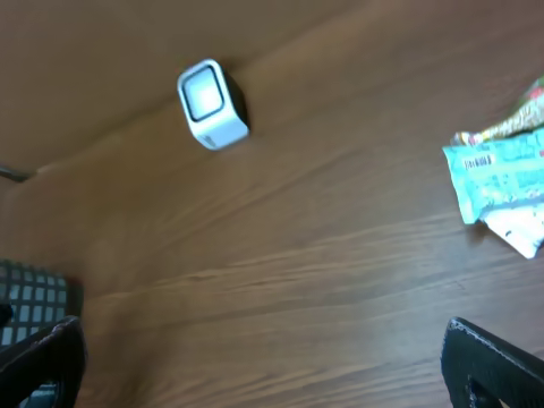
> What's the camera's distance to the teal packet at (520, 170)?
14.5 inches
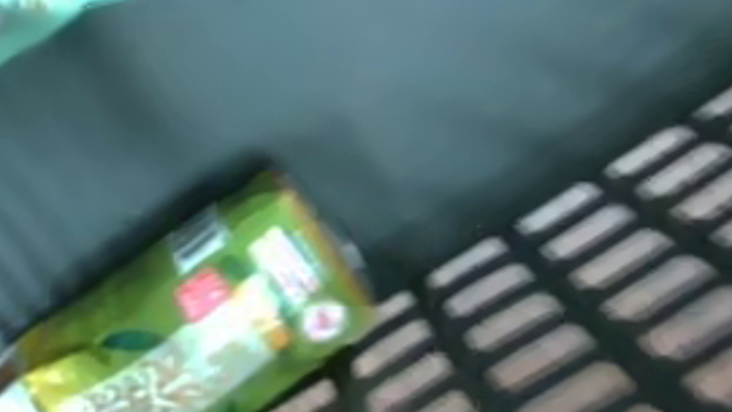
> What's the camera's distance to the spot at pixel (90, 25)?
11.5 inches
